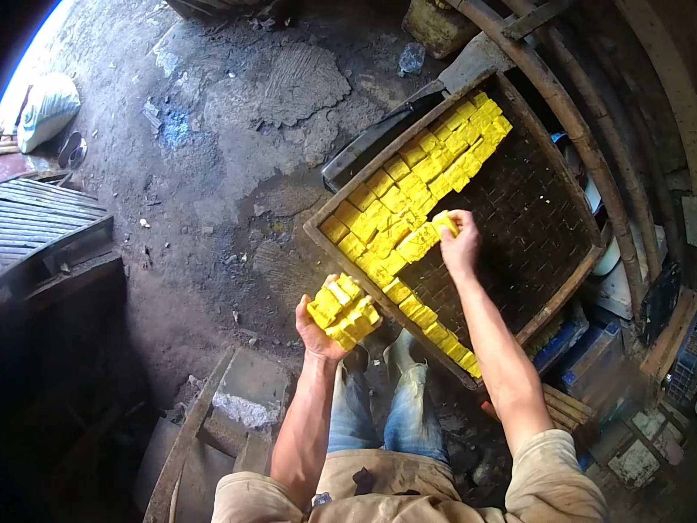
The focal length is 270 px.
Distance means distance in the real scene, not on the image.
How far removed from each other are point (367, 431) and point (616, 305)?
98.9 cm

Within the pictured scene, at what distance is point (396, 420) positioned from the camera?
585 millimetres

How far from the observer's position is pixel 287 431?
34.7 cm

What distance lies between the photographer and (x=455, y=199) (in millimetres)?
521

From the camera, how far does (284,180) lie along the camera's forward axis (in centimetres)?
98.3

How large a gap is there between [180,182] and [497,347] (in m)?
1.204

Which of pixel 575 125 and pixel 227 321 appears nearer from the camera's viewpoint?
pixel 575 125

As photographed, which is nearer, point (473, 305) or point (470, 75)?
point (473, 305)

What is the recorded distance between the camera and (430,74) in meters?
0.857

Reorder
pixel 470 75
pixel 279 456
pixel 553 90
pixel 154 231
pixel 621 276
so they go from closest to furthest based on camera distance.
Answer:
1. pixel 279 456
2. pixel 553 90
3. pixel 470 75
4. pixel 621 276
5. pixel 154 231

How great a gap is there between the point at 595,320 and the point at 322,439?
4.755ft

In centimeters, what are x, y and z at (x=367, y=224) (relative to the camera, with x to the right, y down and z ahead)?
(3.7, -7.3, 53.0)

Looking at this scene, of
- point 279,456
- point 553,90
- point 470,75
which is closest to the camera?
point 279,456

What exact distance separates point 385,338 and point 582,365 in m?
0.943

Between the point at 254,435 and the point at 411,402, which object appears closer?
the point at 411,402

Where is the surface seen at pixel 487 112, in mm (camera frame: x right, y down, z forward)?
(291, -329, 462)

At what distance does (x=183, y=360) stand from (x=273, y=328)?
51.6 centimetres

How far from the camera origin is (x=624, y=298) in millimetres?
582

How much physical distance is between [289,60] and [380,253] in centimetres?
88.8

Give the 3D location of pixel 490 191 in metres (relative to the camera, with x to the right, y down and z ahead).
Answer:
(0.307, -0.157, 0.517)

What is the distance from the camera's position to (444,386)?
1.245 metres

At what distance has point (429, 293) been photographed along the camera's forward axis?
22.26 inches

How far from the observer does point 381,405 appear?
1.242m
